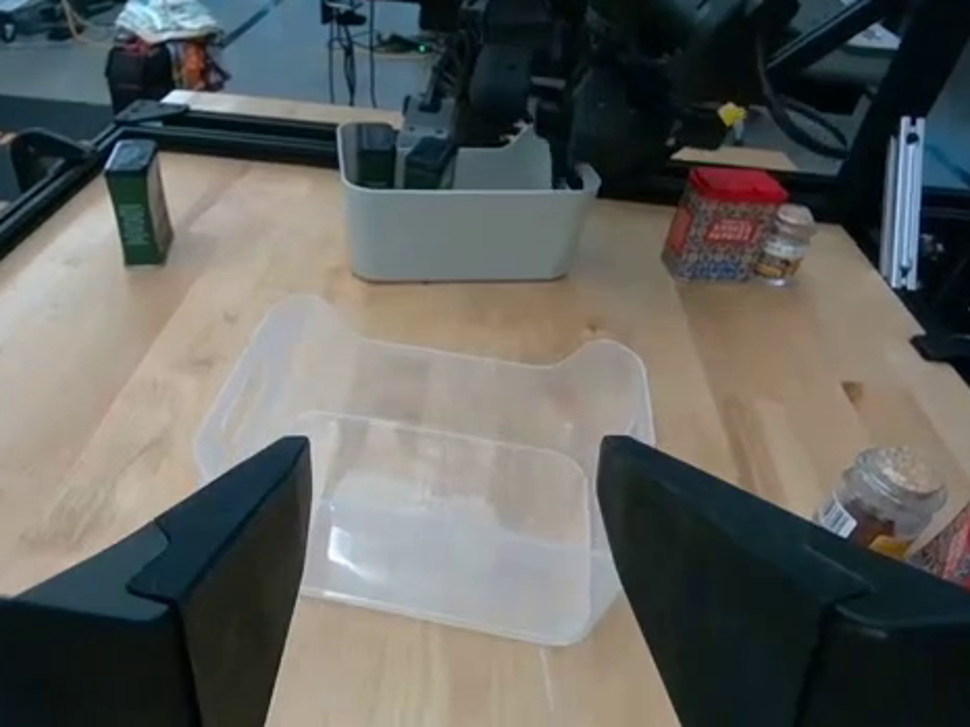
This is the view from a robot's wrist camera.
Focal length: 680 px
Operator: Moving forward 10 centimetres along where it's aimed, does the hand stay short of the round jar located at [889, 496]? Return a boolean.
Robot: true
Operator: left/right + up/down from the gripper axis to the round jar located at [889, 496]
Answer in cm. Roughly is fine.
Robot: 23 centimetres to the right, 12 centimetres down
